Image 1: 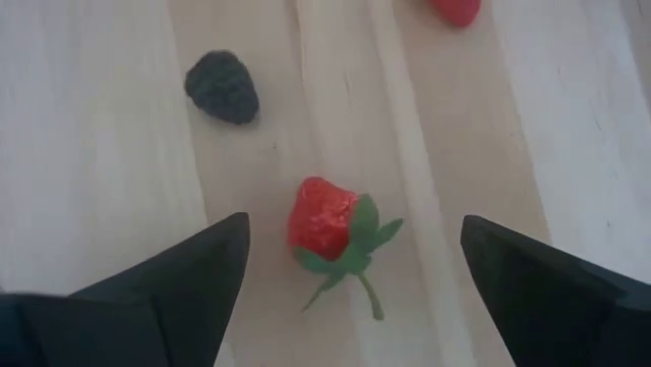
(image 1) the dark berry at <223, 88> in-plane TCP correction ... left: 1.9 inches, up: 1.8 inches
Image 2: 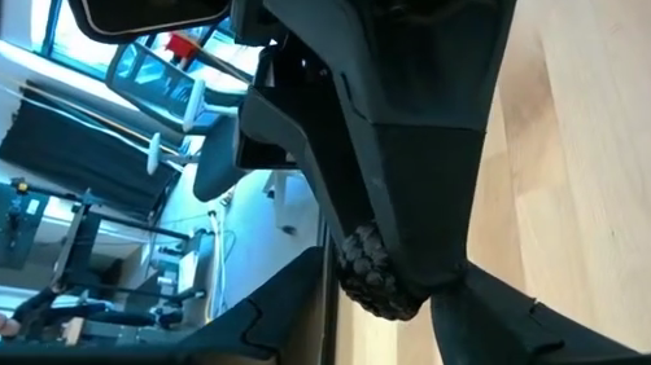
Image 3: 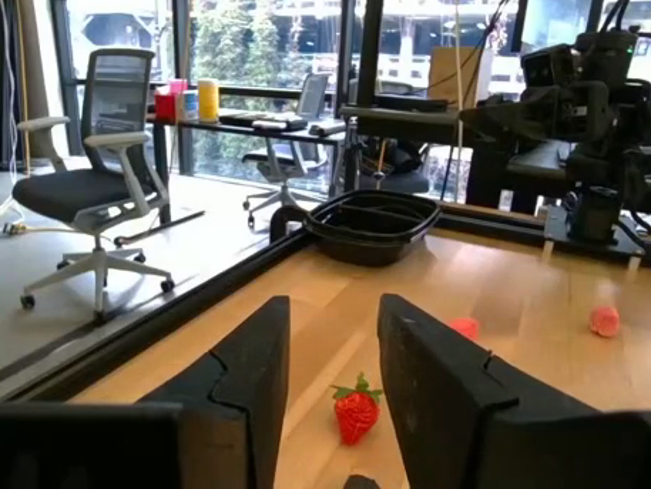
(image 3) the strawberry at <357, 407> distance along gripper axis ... 6.1 inches
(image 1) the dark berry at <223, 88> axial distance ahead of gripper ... 1.3 inches
